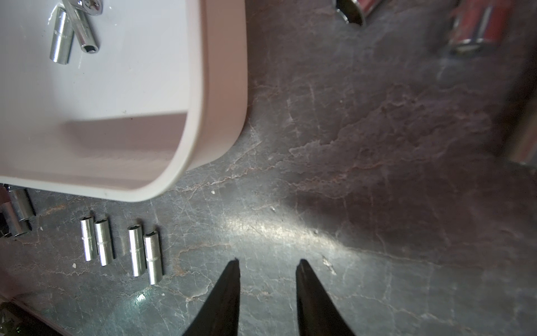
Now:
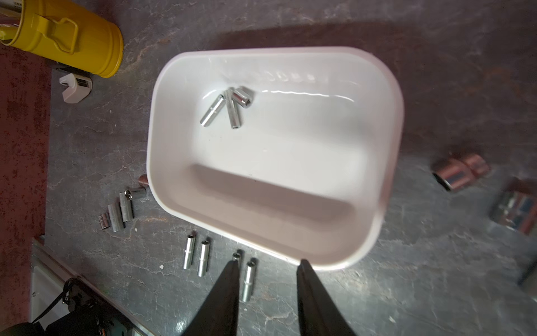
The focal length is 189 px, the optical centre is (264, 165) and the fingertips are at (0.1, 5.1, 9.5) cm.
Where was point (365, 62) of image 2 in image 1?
out of view
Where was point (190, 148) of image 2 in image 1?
[56, 101]
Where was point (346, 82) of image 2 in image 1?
out of view
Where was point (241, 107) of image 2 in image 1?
[92, 18]
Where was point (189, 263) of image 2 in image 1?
[93, 252]
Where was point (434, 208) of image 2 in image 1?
[354, 71]
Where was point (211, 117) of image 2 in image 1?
[62, 47]
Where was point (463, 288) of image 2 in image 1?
[415, 186]
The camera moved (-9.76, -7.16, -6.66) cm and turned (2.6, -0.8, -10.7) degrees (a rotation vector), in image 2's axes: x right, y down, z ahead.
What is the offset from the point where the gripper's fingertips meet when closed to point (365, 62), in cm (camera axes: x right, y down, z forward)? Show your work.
Match in image 1: out of view, so can't triangulate
Depth by eye ≈ 13.4 cm
Right of the camera ≈ 7.1 cm
Down from the camera ≈ -6.9 cm
From the fingertips = (right, down, depth) − fingertips = (7.1, -6.9, 13.4) − (0.1, 5.1, 9.5) = (7.0, -12.0, 3.9) cm
Between the fingers? no
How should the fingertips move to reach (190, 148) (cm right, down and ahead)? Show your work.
Match in image 1: (56, 101)
Lens distortion: small
Corrected for the turn = (56, 101) rotated by (-2.6, 0.8, 10.7) degrees = (80, 75)
Disparity in x = 80 − 190 = -110 px
Pixels from centre = 80 − 264 = -184 px
Depth = (focal length × move right − pixels from centre × move ahead) / disparity = (189 × (-9.76) − (-184) × (-6.66)) / (-110) = (-1844.64 − 1225.44) / (-110) = -3070.08 / (-110) = 27.9 cm
Right of the camera = (x − centre x) × depth / focal length = (190 − 264) × 27.9 / 189 = -10.9 cm
Down from the camera = (y − centre y) × depth / focal length = (148 − 165) × 27.9 / 189 = -2.5 cm
From the fingertips = (right, down, depth) − fingertips = (-10.9, -2.5, 27.9) − (0.1, 5.1, 9.5) = (-11.0, -7.6, 18.4) cm
Between the fingers? no
